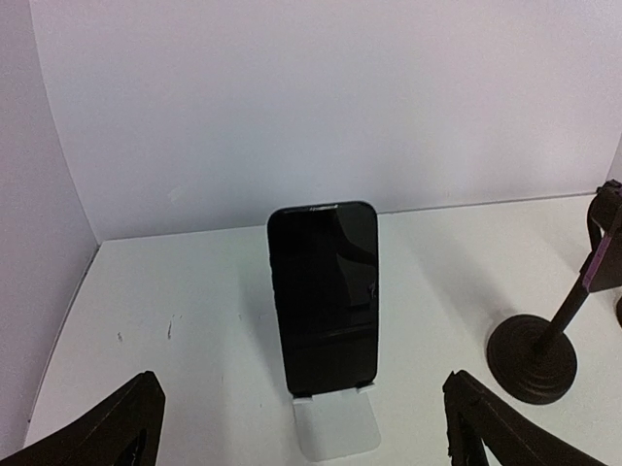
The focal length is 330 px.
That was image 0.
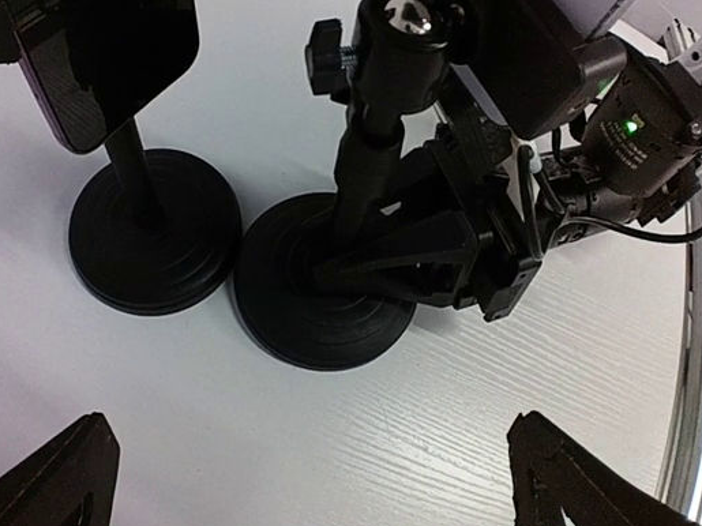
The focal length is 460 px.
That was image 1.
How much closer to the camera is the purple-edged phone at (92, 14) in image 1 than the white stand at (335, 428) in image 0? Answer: 127 millimetres.
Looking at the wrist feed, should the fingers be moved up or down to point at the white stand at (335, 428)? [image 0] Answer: Down.
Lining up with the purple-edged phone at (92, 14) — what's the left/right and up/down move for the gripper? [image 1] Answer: 65 millimetres to the left, 89 millimetres up.
